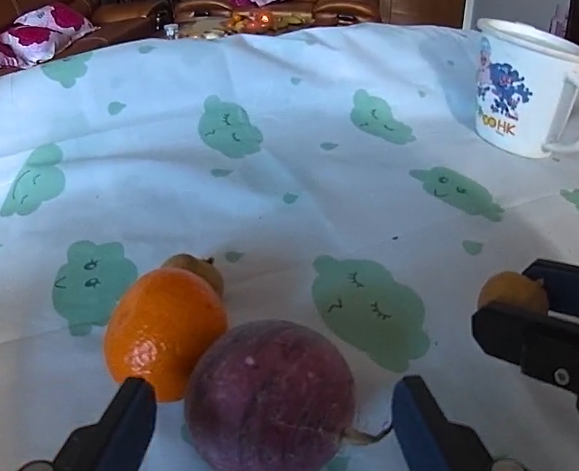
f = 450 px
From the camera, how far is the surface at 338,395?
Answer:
It's 4.5 inches away.
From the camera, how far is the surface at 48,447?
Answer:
It's 5.1 inches away.
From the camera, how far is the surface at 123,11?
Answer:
It's 113.3 inches away.
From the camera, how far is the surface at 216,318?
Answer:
It's 5.7 inches away.
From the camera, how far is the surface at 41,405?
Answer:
It's 5.6 inches away.
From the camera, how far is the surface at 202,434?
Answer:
It's 4.3 inches away.
